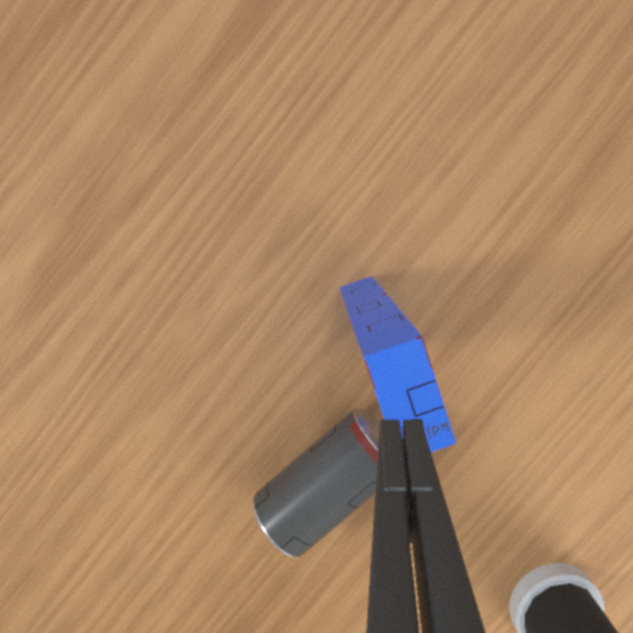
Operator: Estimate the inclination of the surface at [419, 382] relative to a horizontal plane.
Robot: 0°
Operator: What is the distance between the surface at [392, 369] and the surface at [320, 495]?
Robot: 21.4 cm
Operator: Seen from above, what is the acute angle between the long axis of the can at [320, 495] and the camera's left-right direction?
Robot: 42°
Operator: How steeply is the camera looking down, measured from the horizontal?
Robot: 78°
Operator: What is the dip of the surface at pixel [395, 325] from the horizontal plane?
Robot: 90°
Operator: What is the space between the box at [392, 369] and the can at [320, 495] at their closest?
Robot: 4.6 cm
